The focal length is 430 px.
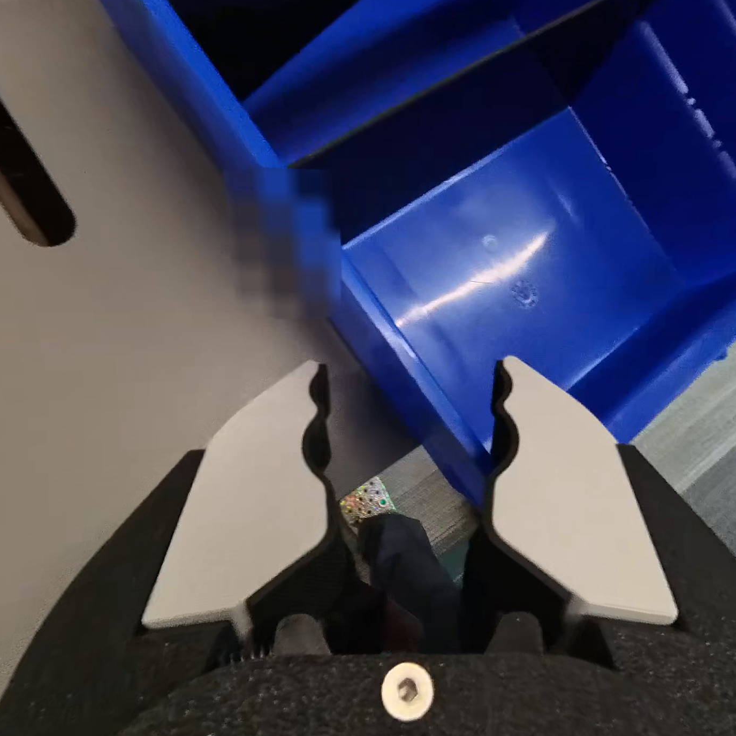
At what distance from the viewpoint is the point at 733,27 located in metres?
0.171

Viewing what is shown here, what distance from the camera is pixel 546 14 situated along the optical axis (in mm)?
229

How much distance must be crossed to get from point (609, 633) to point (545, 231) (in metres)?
0.218

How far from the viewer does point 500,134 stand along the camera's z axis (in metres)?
0.216

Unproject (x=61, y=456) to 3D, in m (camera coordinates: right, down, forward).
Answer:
(-0.121, 0.036, 0.184)

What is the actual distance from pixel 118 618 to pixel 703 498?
150.7 cm

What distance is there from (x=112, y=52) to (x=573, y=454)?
25.3 cm

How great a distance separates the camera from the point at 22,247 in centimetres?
19.4

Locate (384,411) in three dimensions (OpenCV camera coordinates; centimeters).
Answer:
(1.0, 2.2, 21.0)

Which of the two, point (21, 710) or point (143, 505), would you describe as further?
point (143, 505)

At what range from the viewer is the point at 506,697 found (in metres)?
0.046

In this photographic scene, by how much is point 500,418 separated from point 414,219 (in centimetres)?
14.7

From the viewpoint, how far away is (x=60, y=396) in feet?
0.617

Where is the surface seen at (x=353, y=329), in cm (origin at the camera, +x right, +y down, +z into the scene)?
(-0.4, -1.3, 15.0)

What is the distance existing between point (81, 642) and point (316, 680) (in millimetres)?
35

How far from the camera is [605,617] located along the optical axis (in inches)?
2.20

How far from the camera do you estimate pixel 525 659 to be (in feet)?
0.160

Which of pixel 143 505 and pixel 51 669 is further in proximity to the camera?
pixel 143 505

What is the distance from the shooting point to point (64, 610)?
66 millimetres

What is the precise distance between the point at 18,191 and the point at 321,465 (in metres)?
0.188
